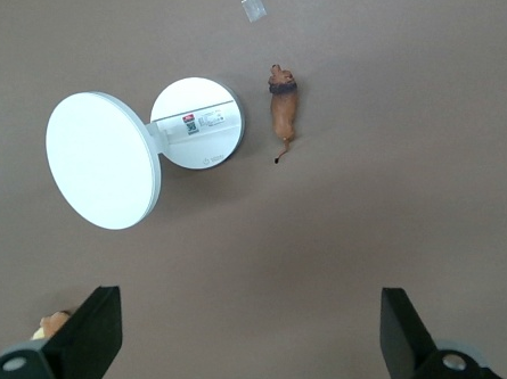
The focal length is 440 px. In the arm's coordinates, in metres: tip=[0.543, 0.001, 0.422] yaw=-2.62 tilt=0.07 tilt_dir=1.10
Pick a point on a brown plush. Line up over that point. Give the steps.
Brown plush: at (283, 85)
Going straight down, the gripper lands at: (291, 137)
Offset right in the image ≈ -0.007 m
Offset up in the image ≈ 0.070 m
Image right, in the arm's axes = (cos(yaw), sin(yaw)) = (cos(-2.62), sin(-2.62)) = (-0.867, -0.498)
Image up, in the arm's axes = (-sin(yaw), cos(yaw)) = (0.498, -0.867)
Move = offset right * image right + offset up * image up = -0.007 * (-0.867, -0.498) + 0.070 * (0.498, -0.867) = (0.041, -0.057) m
Target = tip + move = (0.543, 0.001) + (0.041, -0.057) = (0.584, -0.056) m
Distance to move = sqrt(0.041^2 + (-0.057)^2) = 0.070 m
Lined up before moving (within 0.02 m)? 0.070 >= 0.02, so no
